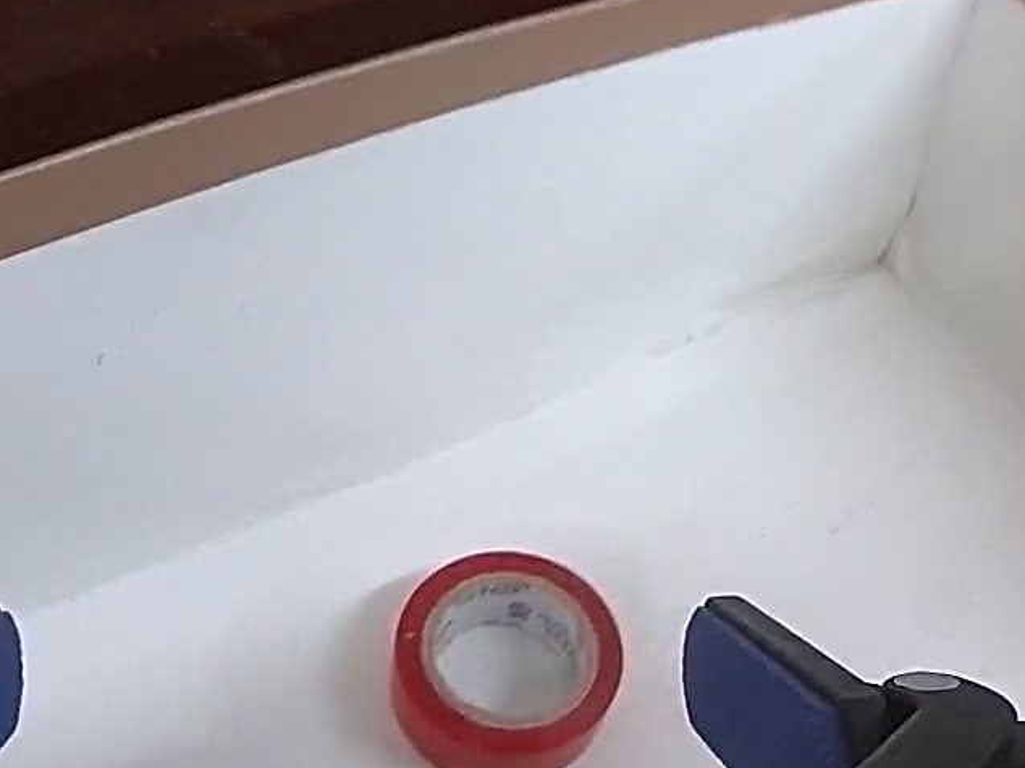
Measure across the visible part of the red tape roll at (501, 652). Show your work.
Physical size ≈ 4.7 cm
Opposite edges: (392, 667), (621, 667)
Size in pixels = 621 - 392 = 229 px
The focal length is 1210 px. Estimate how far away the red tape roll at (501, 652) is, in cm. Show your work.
Distance from the camera = focal length · physical size / size in pixels = 1210 · 4.7 / 229 = 24.8 cm
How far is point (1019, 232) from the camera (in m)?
0.290
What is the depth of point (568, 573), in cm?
25.1
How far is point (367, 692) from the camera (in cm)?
25.1
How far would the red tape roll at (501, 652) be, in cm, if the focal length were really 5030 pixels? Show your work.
Distance from the camera = focal length · physical size / size in pixels = 5030 · 4.7 / 229 = 103.2 cm
